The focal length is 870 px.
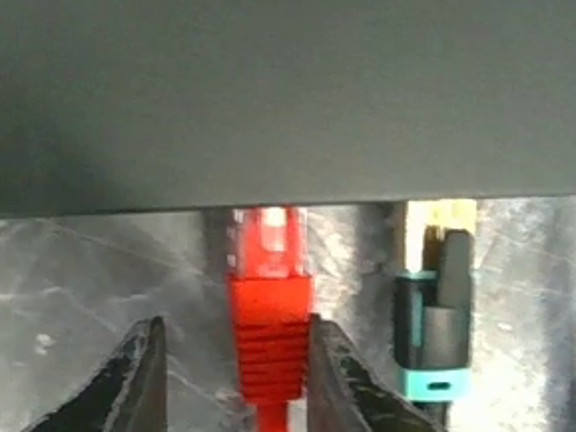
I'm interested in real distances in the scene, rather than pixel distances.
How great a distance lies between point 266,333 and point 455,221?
0.118 feet

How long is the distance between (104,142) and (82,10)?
1.9 cm

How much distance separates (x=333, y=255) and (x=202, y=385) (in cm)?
3.3

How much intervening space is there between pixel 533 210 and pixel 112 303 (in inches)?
3.17

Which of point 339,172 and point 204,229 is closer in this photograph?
point 339,172

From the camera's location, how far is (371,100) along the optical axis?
133mm

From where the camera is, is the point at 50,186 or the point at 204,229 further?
the point at 204,229

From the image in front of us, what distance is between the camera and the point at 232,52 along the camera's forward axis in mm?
128

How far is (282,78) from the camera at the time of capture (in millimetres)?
130

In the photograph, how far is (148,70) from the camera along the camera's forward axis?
125 millimetres

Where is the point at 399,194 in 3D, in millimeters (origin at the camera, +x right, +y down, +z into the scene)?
(17, -3, 134)

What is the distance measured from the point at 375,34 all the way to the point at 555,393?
0.081 meters

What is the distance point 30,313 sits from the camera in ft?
0.484

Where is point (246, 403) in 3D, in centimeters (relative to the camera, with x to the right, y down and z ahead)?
(-0.8, 3.4, 15.6)

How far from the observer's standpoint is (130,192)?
0.126m

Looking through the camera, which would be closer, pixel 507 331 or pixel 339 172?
pixel 339 172

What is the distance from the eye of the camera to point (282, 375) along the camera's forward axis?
14.6 centimetres

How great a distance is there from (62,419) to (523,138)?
0.272 ft

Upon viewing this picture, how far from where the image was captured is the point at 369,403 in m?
0.103

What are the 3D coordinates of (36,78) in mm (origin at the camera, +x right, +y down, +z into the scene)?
(-36, -20, 122)

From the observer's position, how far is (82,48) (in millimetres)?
123
